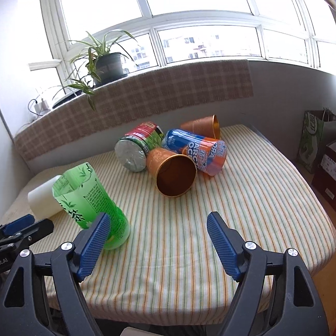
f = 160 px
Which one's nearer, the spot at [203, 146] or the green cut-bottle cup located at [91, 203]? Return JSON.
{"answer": "green cut-bottle cup located at [91, 203]"}

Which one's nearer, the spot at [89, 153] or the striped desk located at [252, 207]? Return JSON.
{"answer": "striped desk located at [252, 207]"}

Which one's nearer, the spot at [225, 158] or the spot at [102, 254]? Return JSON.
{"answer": "spot at [102, 254]"}

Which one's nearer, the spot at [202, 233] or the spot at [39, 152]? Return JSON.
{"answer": "spot at [202, 233]"}

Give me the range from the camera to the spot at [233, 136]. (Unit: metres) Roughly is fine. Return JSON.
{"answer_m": 0.37}

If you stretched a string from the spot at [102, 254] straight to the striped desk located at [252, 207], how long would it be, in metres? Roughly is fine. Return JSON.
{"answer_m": 0.23}

